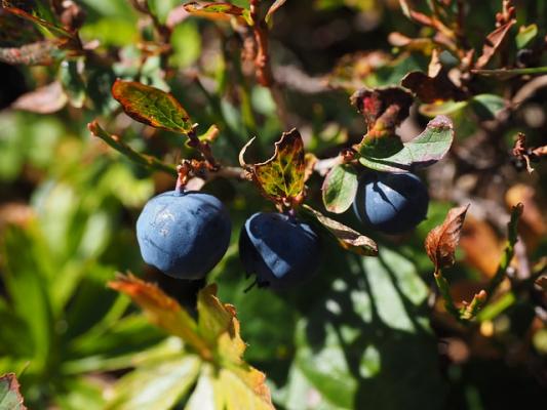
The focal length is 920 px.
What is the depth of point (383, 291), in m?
0.110
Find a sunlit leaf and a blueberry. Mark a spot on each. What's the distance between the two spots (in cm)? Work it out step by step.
Sunlit leaf: at (162, 311), depth ≈ 9.8 cm
Blueberry: at (184, 233), depth ≈ 8.4 cm
Difference in the image plane ≈ 1.0 cm
Depth difference = 9.8 - 8.4 = 1.4 cm
Straight-line distance = sqrt(difference in the image plane^2 + depth difference^2) = sqrt(1.0^2 + 1.4^2) = 1.7 cm
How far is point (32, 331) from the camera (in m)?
0.128
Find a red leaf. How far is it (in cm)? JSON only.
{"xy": [445, 239], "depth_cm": 8.9}
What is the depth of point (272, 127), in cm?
12.2
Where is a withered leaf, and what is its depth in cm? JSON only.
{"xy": [280, 169], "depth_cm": 8.7}
